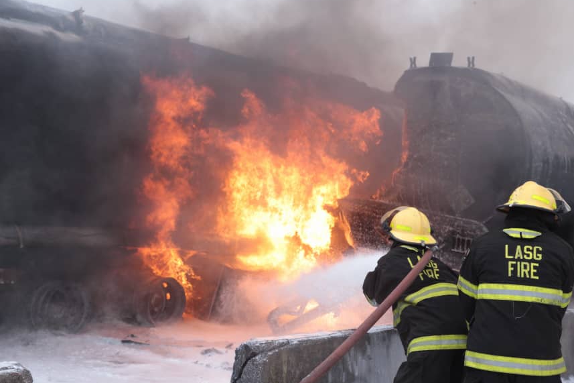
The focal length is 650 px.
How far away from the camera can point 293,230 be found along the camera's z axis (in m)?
11.1

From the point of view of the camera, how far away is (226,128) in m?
10.6

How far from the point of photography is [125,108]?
910 cm

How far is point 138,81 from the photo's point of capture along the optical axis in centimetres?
913

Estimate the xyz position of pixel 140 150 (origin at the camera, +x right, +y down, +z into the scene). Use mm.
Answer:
(-2149, -601, 9597)

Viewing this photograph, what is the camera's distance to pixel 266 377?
3550 mm

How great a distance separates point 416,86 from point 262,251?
3.88 meters

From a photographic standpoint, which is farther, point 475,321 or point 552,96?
point 552,96

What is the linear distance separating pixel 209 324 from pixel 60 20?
4831mm

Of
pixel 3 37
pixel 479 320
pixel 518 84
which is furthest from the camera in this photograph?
pixel 518 84

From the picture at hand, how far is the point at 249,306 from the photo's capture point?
1017 centimetres

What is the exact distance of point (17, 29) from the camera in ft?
25.3

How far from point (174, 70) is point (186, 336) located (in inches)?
151

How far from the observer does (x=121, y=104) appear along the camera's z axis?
902cm

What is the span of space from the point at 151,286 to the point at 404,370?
6.33 metres

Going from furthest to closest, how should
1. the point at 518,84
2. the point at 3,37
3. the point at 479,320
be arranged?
the point at 518,84
the point at 3,37
the point at 479,320

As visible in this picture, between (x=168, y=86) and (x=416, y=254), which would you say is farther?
(x=168, y=86)

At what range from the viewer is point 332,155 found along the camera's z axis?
1138 cm

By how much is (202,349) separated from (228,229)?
2.97 m

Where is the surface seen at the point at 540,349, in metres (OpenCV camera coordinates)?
(1.27, 0.79, 3.26)

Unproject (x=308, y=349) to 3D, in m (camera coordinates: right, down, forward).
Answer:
(0.13, 0.92, 3.80)

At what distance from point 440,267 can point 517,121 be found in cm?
457
